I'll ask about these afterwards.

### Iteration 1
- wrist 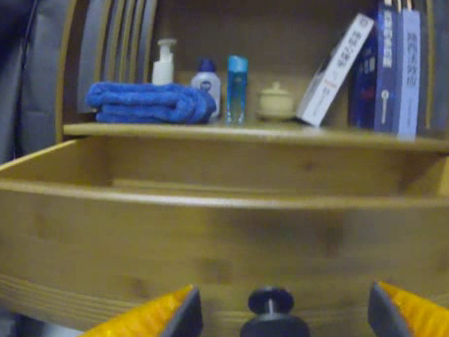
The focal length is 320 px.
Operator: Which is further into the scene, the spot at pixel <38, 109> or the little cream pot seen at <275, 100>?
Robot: The spot at pixel <38, 109>
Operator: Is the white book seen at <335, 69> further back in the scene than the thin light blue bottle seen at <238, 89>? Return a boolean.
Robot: False
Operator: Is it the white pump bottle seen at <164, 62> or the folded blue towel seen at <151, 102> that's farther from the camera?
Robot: The white pump bottle

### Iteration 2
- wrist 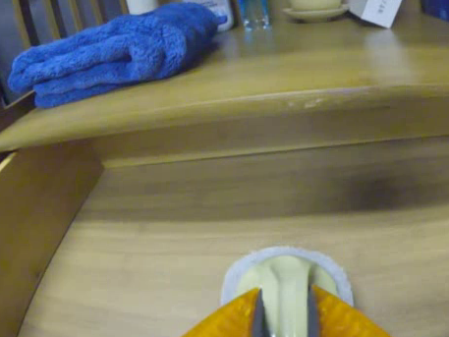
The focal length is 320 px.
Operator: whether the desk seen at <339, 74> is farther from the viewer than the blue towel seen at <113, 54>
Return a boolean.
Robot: False

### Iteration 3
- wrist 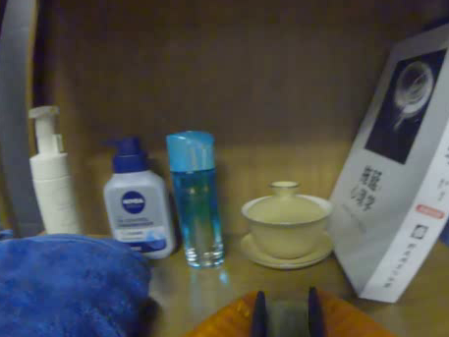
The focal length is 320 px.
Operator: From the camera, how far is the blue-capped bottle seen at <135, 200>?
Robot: 0.296 metres
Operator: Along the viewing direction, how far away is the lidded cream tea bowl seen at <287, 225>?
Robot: 0.241 metres
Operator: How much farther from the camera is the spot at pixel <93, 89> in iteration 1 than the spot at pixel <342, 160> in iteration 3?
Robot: 0.091 metres

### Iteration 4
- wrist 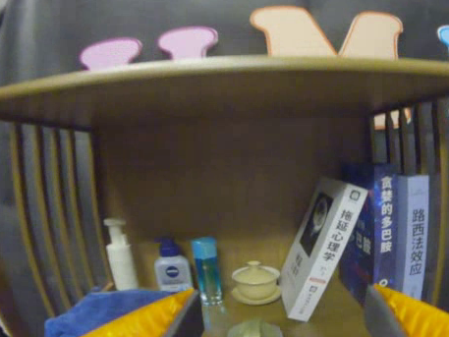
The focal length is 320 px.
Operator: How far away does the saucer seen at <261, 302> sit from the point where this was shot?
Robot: 0.485 metres

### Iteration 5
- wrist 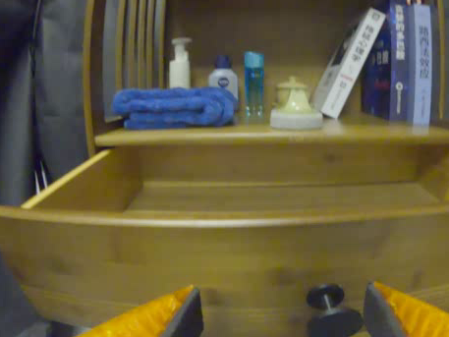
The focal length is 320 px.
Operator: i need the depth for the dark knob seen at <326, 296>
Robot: 0.155 metres
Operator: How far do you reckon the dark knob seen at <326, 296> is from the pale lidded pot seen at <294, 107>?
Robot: 0.319 metres
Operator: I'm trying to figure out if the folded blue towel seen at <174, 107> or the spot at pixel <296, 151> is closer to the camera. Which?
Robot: The folded blue towel seen at <174, 107>
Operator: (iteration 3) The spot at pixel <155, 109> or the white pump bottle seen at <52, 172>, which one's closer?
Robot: The white pump bottle seen at <52, 172>
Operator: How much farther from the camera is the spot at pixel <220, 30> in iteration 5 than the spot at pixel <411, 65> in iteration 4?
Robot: 0.445 metres
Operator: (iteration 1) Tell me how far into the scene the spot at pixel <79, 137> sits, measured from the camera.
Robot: 0.411 metres
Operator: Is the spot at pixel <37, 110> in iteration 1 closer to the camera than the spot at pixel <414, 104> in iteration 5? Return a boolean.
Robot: False
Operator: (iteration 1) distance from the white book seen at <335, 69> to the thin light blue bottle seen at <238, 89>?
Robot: 0.198 metres
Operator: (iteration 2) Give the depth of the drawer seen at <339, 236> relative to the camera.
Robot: 0.217 metres
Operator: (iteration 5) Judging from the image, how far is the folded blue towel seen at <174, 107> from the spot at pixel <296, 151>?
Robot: 0.208 metres
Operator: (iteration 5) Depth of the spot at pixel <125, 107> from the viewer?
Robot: 0.446 metres
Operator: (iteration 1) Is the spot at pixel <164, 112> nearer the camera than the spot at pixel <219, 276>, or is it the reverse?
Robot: The spot at pixel <219, 276>
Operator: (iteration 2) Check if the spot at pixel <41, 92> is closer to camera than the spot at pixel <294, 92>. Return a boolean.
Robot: False
